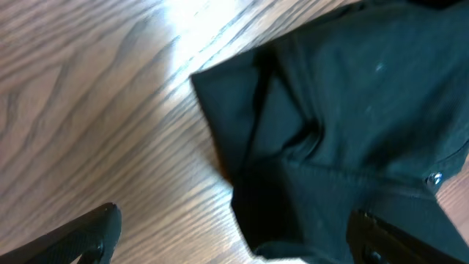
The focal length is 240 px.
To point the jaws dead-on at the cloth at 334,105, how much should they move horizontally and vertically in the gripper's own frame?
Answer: It's 5.7cm to the right and 2.6cm up.
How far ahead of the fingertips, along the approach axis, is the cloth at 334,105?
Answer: The cloth at 334,105 is 5.7cm ahead.
